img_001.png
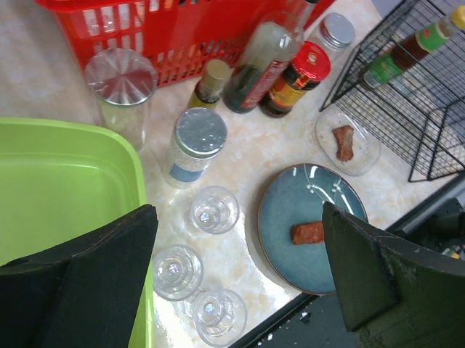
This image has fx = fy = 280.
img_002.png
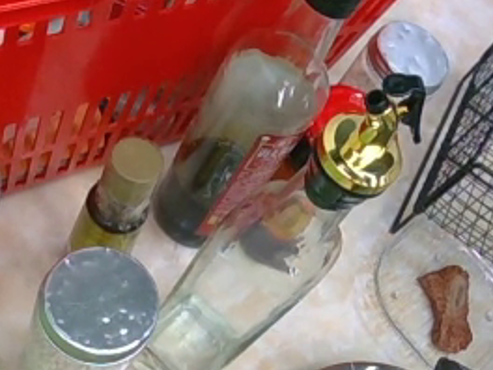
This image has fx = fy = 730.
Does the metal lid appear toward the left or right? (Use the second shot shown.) left
